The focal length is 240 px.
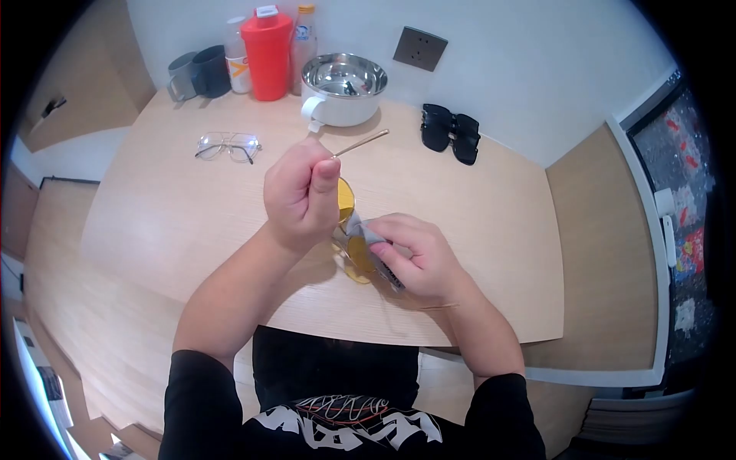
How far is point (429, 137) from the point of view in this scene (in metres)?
0.451

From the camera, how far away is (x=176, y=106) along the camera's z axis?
0.360 m

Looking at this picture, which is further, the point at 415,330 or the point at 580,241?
the point at 580,241

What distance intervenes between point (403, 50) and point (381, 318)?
482 millimetres

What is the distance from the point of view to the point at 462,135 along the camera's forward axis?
1.517 feet

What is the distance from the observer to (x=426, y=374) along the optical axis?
42.78 inches

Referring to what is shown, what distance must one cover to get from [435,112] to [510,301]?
461mm

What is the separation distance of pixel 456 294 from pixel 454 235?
0.225m

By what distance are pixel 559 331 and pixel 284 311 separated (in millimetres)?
635

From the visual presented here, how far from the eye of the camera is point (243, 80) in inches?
13.95

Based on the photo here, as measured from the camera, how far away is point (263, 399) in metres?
0.476

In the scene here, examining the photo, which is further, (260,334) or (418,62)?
(260,334)

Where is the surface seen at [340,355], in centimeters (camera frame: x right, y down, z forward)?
(-4.7, 24.7, 48.5)

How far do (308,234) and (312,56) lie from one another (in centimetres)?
39.0

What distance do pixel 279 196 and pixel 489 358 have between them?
332 millimetres

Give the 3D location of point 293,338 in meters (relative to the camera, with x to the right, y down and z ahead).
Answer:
(-0.147, 0.204, 0.470)

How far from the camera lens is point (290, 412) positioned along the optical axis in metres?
0.243

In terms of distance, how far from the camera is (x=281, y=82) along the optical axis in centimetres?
38.6

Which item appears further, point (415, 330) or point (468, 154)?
point (468, 154)

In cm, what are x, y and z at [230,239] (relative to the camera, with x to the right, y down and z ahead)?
(-20.2, -0.9, 32.6)

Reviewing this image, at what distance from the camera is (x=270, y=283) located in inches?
9.65
